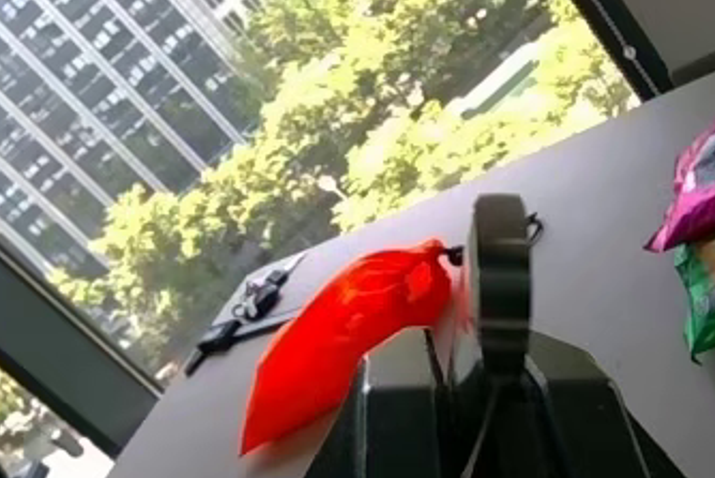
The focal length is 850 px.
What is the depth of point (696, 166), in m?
0.462
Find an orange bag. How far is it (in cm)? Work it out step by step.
Location: (390, 292)
Opposite edges: (244, 421), (444, 247)
Span in pixels = sqrt((444 - 244)^2 + (421 - 247)^2) = 265 px
Actual span ≈ 20.3 cm
Depth = focal length * actual span / span in pixels = 850 * 20.3 / 265 = 65.1 cm
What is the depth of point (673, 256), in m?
0.492
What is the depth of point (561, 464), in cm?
7.0
